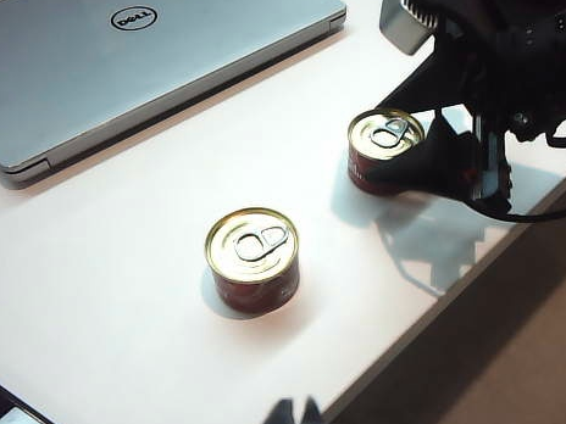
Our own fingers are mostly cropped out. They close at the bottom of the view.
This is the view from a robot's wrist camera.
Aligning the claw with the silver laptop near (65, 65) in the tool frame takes 22.6 centimetres left and 4.3 centimetres down.
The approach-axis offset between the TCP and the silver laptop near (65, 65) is 38.1 centimetres.
